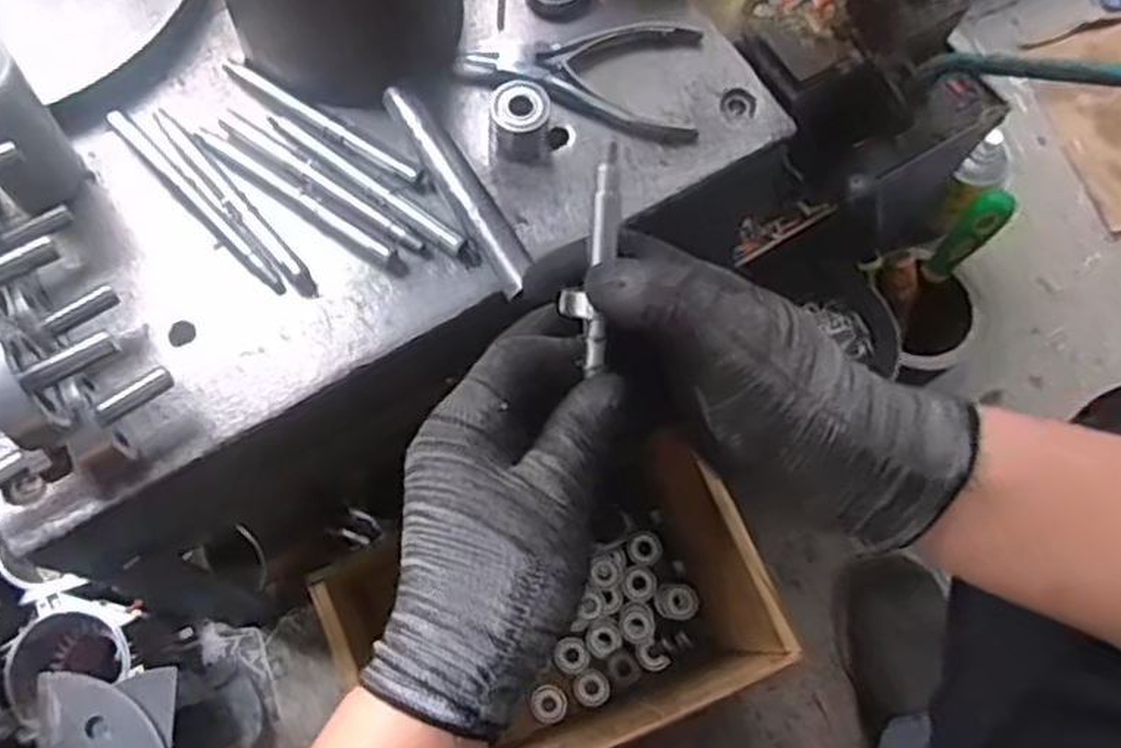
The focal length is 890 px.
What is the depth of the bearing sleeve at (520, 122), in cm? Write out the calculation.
Edges: (521, 82), (521, 163)
Real size across the view ≈ 4.4 cm
Size in the image = 163 − 82 = 81 px
Distance = focal length × real size ÷ size in the image = 890 × 4.4 ÷ 81 = 48.3 cm
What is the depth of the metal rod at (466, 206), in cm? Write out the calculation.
Edges: (393, 87), (521, 288)
Real size across the view ≈ 12.4 cm
Size in the image = √((521 − 393)² + (288 − 87)²) = 238 px
Distance = focal length × real size ÷ size in the image = 890 × 12.4 ÷ 238 = 46.4 cm
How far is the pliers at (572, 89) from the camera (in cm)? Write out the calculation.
Edges: (454, 65), (696, 140)
Real size across the view ≈ 14.1 cm
Size in the image = √((696 − 454)² + (140 − 65)²) = 253 px
Distance = focal length × real size ÷ size in the image = 890 × 14.1 ÷ 253 = 49.6 cm
